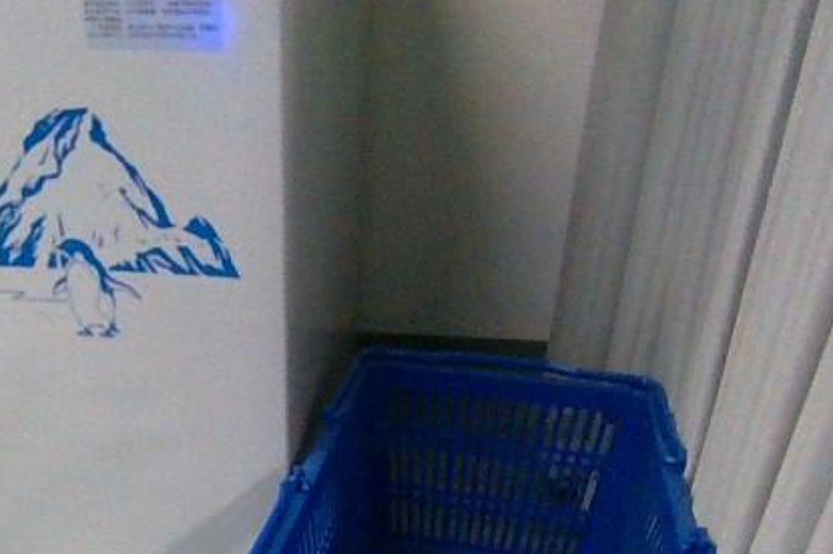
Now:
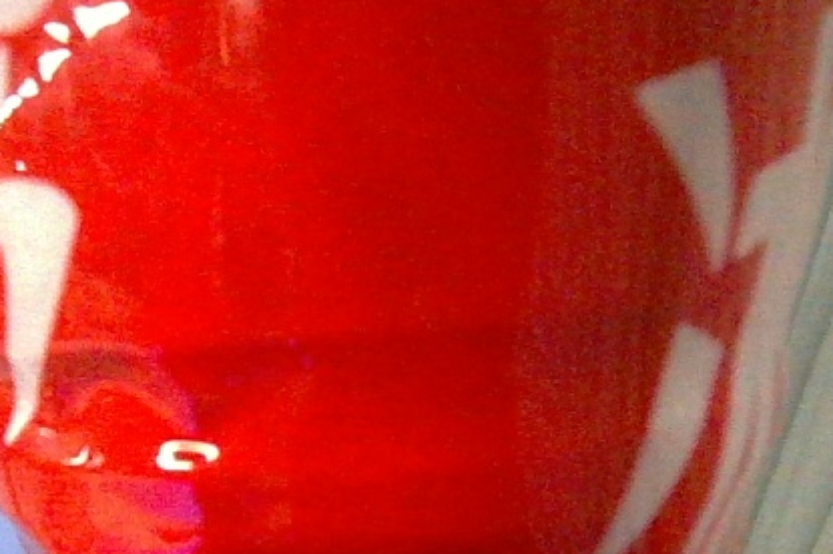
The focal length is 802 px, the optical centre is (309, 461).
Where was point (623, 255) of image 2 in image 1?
out of view
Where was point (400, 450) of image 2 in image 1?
out of view
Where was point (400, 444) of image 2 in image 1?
out of view
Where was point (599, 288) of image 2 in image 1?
out of view
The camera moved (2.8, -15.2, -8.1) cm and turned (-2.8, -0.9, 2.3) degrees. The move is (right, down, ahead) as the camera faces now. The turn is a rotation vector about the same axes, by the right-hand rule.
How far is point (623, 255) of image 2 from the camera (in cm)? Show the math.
Same point in image 1: out of view, so can't triangulate
Depth: about 6.2 cm
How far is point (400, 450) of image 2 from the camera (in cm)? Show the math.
Same point in image 1: out of view, so can't triangulate
Depth: about 6.3 cm
